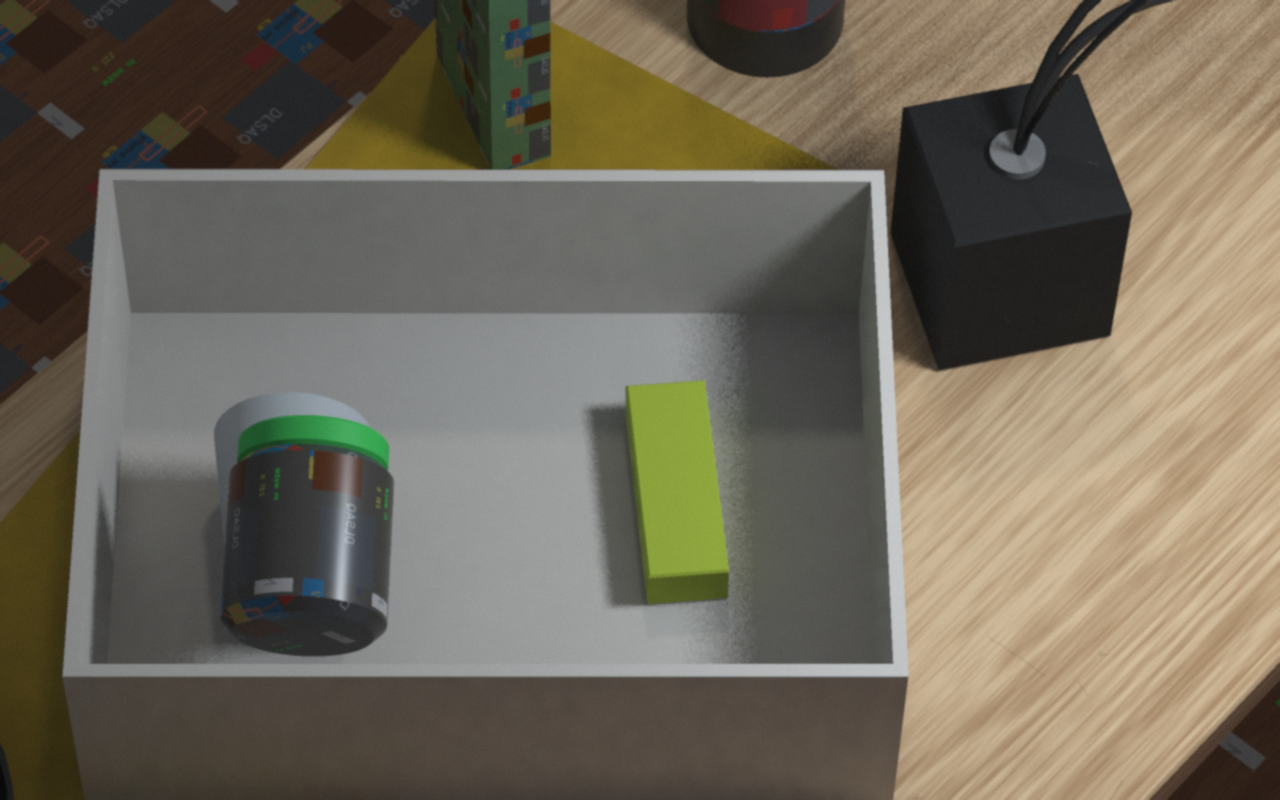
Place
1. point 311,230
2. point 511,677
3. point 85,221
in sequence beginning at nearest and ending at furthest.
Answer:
point 511,677 < point 311,230 < point 85,221

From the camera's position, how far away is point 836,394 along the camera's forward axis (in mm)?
2378

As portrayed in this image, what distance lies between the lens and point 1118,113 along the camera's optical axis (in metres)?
2.491

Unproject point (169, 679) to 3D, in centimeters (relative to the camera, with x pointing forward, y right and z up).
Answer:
(214.3, -22.3, -13.2)

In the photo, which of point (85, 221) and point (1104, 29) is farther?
point (85, 221)

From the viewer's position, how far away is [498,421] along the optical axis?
93.13 inches

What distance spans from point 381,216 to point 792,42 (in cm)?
28.1

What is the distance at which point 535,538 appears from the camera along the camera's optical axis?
2.325 metres

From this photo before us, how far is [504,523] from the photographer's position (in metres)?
2.330

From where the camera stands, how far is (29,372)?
3465mm

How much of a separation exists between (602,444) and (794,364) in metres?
0.113

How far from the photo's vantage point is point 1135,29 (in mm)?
2524

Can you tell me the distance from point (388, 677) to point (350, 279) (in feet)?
1.006

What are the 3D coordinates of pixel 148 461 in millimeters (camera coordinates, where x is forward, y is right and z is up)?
(2348, -255, -32)

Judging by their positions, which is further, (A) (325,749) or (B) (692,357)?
(B) (692,357)

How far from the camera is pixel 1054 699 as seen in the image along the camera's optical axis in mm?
2281

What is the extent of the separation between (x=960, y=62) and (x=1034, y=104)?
20.3cm
